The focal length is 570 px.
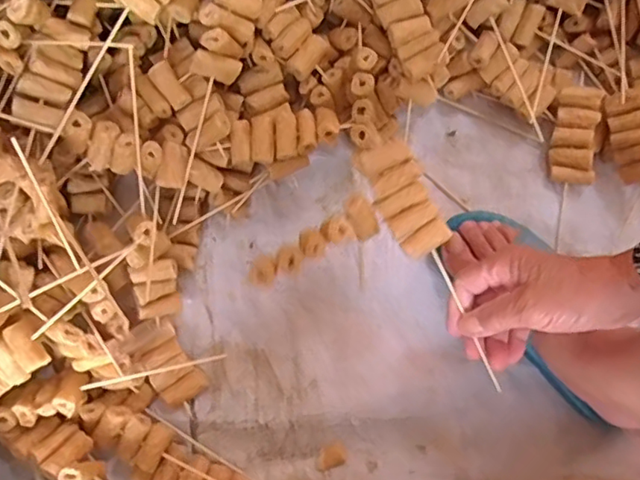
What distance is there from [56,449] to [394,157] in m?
0.34

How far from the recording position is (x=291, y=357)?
1.699ft

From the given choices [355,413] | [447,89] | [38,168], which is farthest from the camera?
[447,89]

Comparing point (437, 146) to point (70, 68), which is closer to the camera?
point (70, 68)

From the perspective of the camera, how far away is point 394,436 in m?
0.52

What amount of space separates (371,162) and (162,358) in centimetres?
25.2

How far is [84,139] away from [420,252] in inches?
10.67

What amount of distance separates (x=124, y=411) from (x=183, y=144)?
228 millimetres

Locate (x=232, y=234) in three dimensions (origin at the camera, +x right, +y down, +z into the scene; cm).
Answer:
(-8.2, -0.5, 53.3)

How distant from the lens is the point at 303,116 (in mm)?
492

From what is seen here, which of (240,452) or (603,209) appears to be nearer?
(240,452)

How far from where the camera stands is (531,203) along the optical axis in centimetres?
55.5

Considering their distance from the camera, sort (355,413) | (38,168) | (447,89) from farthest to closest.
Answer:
(447,89)
(355,413)
(38,168)

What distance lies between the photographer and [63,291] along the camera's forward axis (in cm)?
46.3

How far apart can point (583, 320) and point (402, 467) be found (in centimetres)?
21.4

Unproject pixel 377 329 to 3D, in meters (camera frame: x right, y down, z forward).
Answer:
(0.054, 0.083, 0.526)

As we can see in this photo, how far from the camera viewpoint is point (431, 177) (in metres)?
0.56

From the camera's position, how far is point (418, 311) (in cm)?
52.8

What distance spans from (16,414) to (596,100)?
578 millimetres

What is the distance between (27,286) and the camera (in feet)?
1.45

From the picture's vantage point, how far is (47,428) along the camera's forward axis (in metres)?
0.46

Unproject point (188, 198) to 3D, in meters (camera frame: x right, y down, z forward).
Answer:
(-0.120, -0.038, 0.519)

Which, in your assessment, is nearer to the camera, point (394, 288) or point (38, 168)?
point (38, 168)
